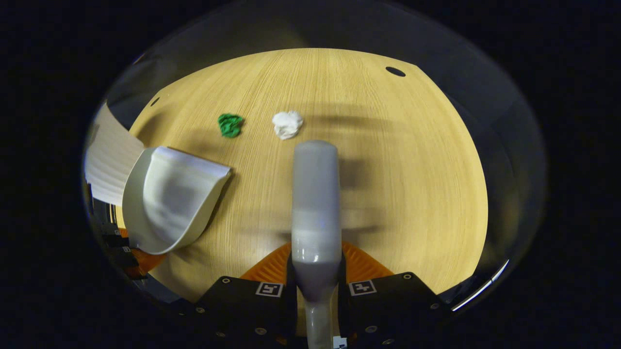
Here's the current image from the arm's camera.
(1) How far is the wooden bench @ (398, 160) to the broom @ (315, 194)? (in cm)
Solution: 13.4 centimeters
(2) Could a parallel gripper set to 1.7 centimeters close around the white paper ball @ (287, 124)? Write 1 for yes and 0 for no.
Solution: 0
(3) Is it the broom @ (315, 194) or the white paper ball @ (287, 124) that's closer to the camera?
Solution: The broom
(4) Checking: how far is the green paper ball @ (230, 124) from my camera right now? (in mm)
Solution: 181 millimeters
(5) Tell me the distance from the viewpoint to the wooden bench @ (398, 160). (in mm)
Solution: 180 millimeters
